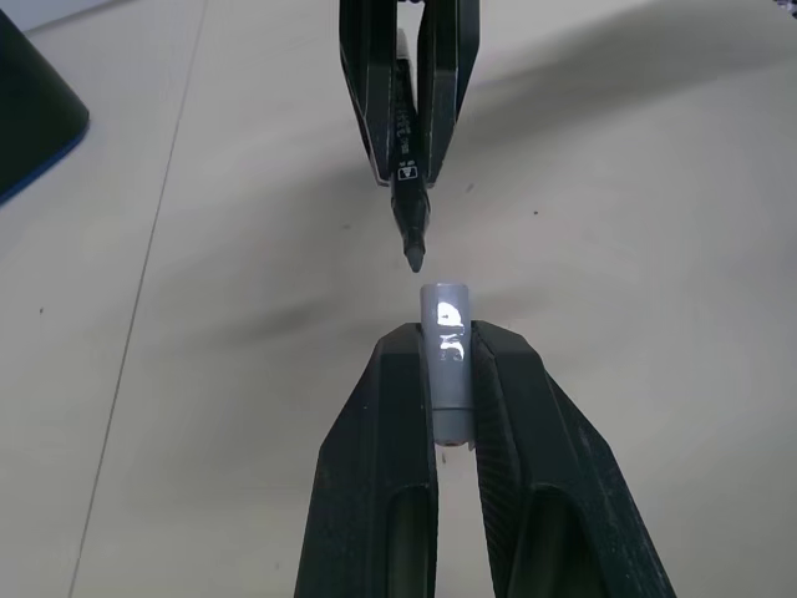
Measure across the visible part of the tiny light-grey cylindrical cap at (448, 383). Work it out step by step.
True size ~ 3.1 cm
Endpoints: (443, 283), (451, 444)
Apparent size = sqrt((451 - 443)**2 + (444 - 283)**2) = 161 px
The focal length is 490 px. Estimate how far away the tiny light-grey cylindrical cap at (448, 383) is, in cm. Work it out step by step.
Distance = focal length * true size / apparent size = 490 * 3.1 / 161 = 9.4 cm
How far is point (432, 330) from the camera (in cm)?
9.2
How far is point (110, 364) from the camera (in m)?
0.254
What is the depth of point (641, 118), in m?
0.250
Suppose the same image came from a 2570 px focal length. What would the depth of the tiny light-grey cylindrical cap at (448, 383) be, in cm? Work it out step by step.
Distance = focal length * true size / apparent size = 2570 * 3.1 / 161 = 49.5 cm
